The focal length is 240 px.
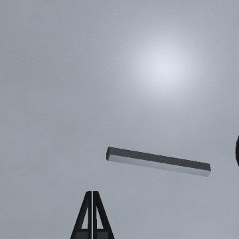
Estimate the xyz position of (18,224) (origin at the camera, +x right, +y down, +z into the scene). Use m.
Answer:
(-0.076, 0.079, 0.169)

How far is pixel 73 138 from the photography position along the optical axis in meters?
0.14

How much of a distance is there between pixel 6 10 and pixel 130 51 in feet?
0.21

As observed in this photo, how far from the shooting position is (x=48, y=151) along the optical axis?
0.14 m

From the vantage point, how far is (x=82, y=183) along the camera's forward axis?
0.521 ft

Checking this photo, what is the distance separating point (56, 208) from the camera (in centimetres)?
16.7

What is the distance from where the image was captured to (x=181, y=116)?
0.14 m

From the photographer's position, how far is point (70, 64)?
12.2 cm

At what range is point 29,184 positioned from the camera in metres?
0.15

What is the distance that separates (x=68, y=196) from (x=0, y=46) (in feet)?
0.35

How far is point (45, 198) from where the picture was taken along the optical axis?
16.1cm

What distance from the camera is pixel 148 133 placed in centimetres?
14.7

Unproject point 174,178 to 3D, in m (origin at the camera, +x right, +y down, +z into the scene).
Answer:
(0.037, 0.040, 0.166)

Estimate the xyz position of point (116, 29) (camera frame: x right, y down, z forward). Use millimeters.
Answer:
(-2, -45, 117)
